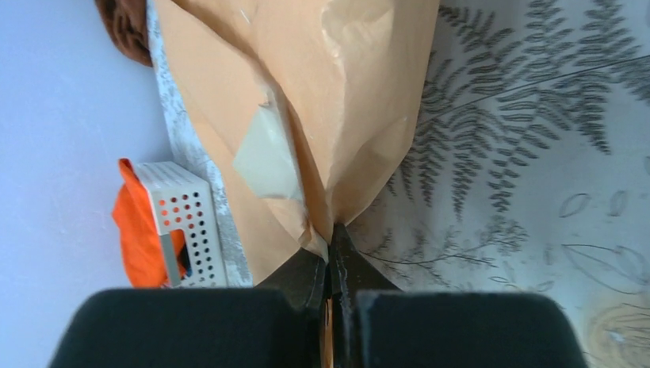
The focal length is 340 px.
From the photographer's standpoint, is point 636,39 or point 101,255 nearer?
point 636,39

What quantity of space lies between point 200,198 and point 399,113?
1.447ft

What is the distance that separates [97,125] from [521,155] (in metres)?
0.761

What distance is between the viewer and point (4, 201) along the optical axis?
1.975 ft

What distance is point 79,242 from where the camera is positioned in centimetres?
66.4

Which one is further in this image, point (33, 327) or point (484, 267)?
point (33, 327)

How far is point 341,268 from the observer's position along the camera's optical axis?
9.3 centimetres

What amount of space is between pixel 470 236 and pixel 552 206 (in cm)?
4.1

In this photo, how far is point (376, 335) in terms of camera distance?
3.1 centimetres

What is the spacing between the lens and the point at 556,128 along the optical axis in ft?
0.403

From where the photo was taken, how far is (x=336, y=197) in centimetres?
12.7

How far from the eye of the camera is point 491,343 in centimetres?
3.0

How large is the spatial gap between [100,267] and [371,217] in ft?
2.231

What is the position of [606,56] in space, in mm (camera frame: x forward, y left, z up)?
(107, -90, 41)

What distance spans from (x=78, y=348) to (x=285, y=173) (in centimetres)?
9.1

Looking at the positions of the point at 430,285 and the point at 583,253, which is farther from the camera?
the point at 430,285

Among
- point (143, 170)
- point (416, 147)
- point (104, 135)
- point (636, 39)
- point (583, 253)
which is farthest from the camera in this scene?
point (104, 135)

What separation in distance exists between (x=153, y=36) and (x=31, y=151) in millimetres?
300

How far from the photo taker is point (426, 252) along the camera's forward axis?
188 millimetres

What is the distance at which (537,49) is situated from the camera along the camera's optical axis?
0.404ft

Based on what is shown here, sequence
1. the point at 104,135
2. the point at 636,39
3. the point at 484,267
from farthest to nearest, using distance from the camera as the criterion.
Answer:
1. the point at 104,135
2. the point at 484,267
3. the point at 636,39

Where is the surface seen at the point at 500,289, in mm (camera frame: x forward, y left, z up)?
(154, -81, -48)

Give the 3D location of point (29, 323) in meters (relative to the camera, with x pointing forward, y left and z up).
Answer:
(0.623, 0.536, -0.254)
